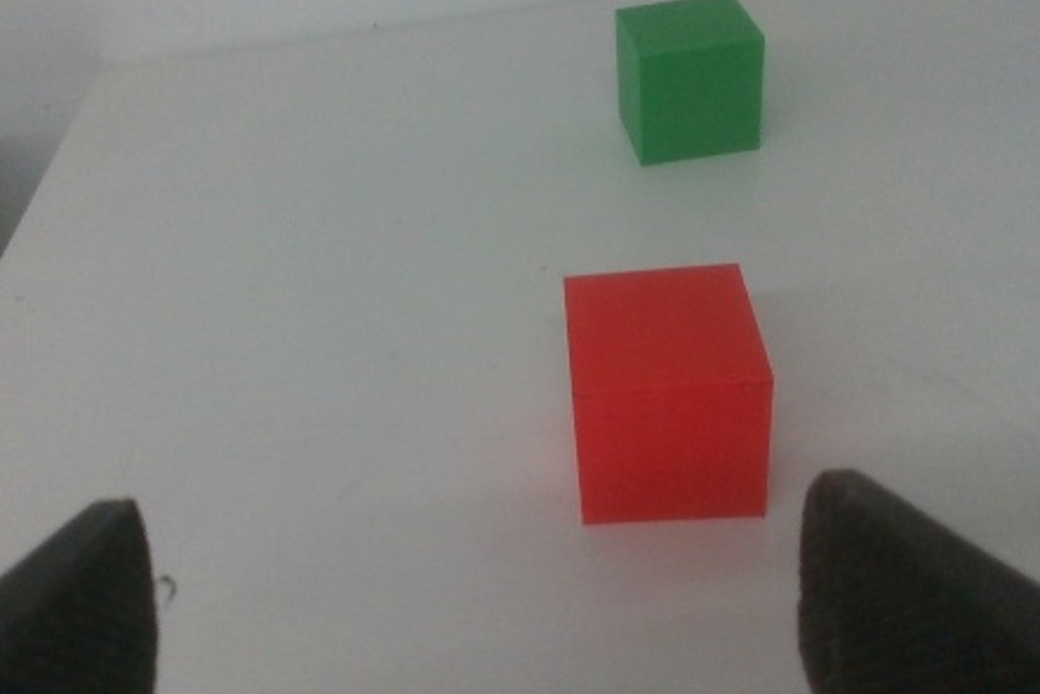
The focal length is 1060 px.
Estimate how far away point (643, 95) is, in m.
0.43
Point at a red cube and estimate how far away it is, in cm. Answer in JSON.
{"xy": [674, 382], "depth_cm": 26.6}
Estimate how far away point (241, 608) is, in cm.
29.3
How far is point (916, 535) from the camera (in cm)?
9.7
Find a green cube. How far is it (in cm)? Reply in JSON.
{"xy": [690, 41], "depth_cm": 42.6}
